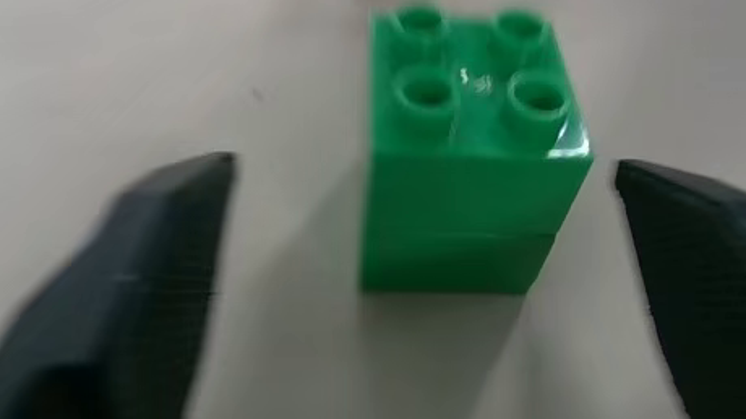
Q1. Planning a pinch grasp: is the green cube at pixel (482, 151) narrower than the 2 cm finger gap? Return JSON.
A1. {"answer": false}

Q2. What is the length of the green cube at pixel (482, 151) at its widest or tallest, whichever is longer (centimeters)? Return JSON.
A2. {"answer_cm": 5}

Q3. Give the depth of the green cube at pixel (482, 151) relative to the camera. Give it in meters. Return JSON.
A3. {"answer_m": 0.09}

